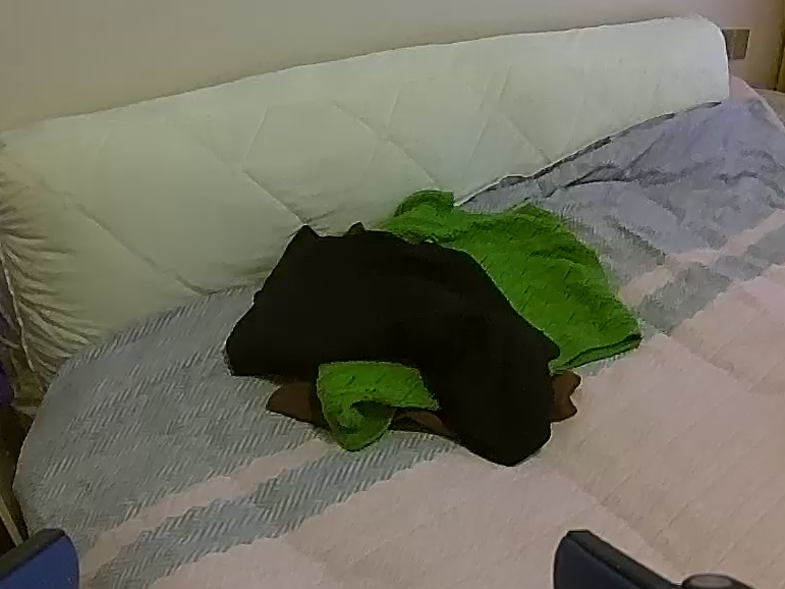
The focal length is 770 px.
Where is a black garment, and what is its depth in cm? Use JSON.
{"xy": [362, 293], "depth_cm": 89.3}
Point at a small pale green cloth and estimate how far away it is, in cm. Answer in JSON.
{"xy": [554, 279], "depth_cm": 98.8}
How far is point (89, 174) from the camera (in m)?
0.860
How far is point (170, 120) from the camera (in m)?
0.914
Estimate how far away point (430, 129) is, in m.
1.079
